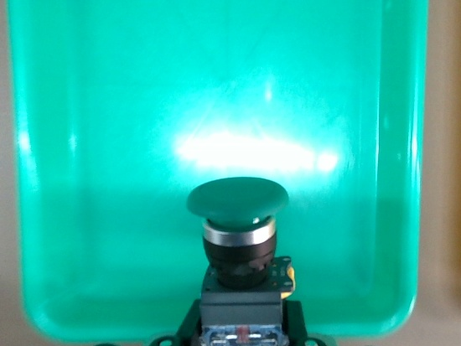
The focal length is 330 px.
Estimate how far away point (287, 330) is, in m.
0.130
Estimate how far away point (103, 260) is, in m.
0.227
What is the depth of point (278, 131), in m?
0.227
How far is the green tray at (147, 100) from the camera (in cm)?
20.7
